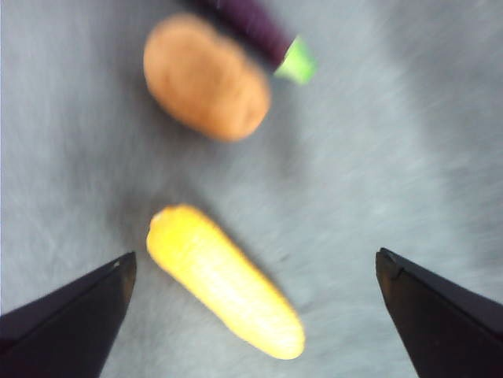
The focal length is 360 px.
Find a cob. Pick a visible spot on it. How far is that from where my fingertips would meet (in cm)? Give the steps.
Where the fingertips would meet: at (257, 261), depth ~ 13.3 cm
Cob: at (226, 280), depth ~ 23.5 cm
Ahead = object depth - fingertip depth = 23.5 - 13.3 = 10.2 cm
Right of the fingertips ~ -2.0 cm
Down from the fingertips ~ 3.3 cm
Distance = sqrt(ahead**2 + right**2 + down**2) = sqrt(10.2**2 + (-2.0)**2 + 3.3**2) = 10.9 cm
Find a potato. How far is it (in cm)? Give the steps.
Location: (206, 77)
Edges: (147, 39), (262, 120)
Apparent size = sqrt((262 - 147)**2 + (120 - 39)**2) = 141 px
Physical size ~ 9.9 cm
Distance from the camera = focal length * physical size / apparent size = 360 * 9.9 / 141 = 25.3 cm
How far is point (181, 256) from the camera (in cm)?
23.1
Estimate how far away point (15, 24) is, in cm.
26.8
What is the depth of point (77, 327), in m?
0.095
